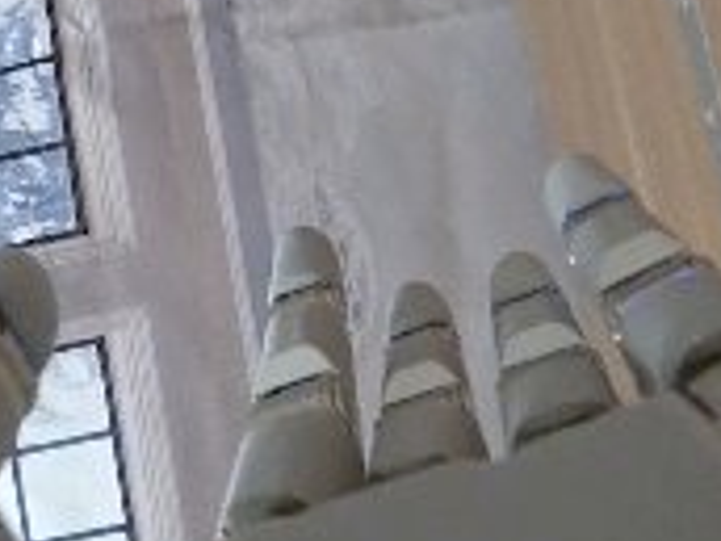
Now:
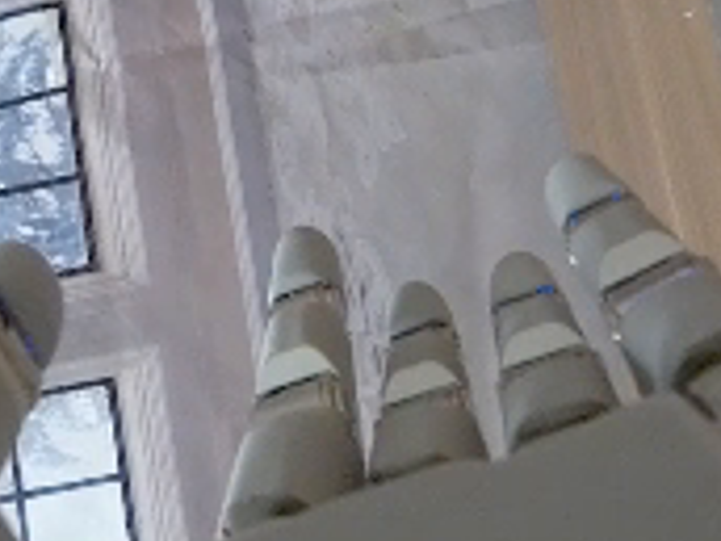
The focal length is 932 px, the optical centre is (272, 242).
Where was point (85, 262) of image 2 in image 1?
[74, 225]
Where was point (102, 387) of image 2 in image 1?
[93, 347]
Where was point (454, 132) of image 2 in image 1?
[430, 93]
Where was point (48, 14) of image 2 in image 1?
out of view
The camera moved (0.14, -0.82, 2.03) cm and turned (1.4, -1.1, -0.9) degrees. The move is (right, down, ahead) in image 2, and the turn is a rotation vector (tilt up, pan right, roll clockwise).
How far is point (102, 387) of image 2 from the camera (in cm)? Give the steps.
In image 1: (93, 347)
Lens distortion: small, but non-square pixels can throw off triangulation
Depth ≈ 58.0 cm
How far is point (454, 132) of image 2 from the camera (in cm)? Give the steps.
In image 1: (430, 93)
Lens distortion: small, but non-square pixels can throw off triangulation
Depth ≈ 57.7 cm
